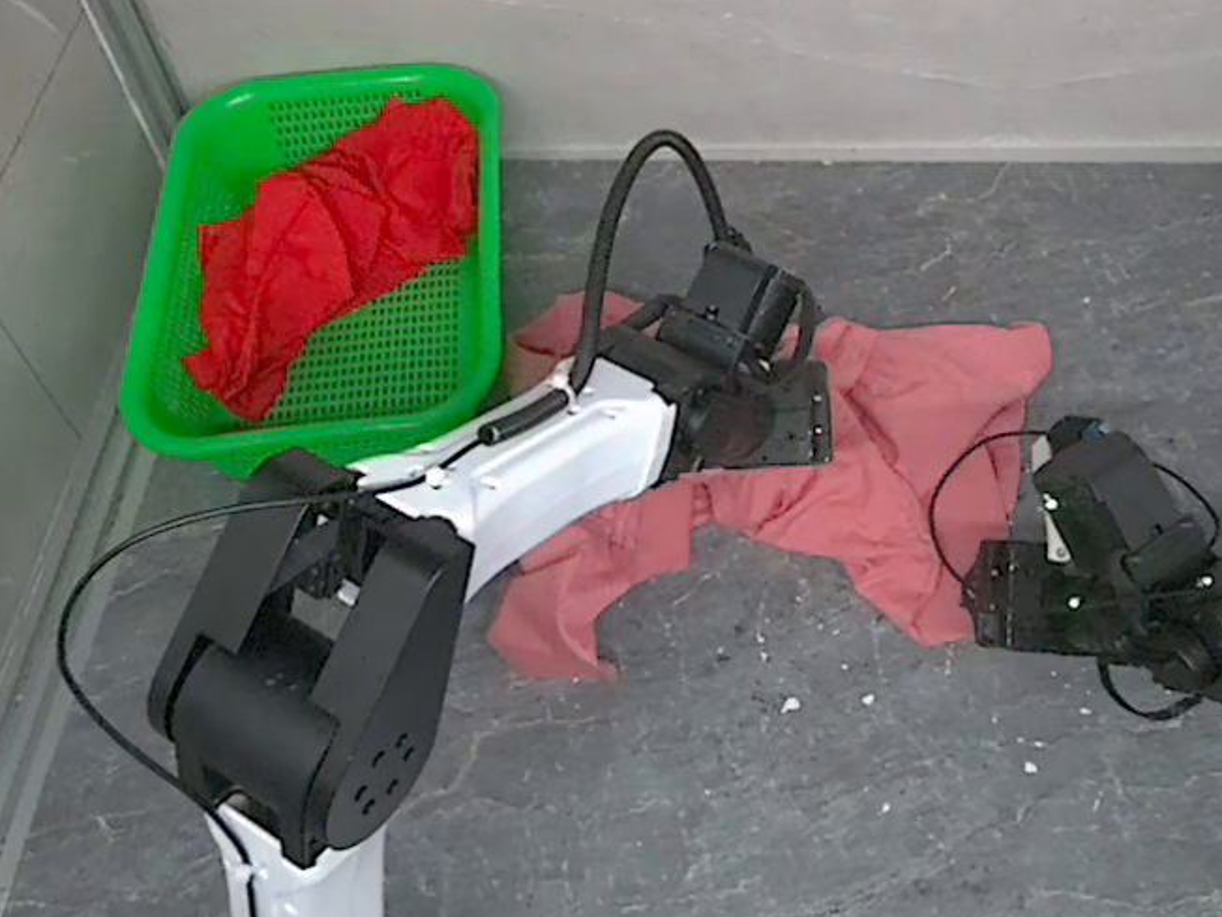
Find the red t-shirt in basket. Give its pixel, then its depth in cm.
(409, 184), 114.7 cm
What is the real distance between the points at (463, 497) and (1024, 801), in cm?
49.7
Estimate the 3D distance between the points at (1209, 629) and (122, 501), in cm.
80.1
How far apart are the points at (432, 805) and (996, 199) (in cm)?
66.9
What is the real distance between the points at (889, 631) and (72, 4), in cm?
79.6
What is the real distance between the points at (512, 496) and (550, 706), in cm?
39.2
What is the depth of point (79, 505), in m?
1.07
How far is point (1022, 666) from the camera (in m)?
0.93
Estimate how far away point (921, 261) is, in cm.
116.1
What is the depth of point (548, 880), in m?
0.84
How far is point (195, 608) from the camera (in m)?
0.52
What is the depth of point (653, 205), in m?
1.20
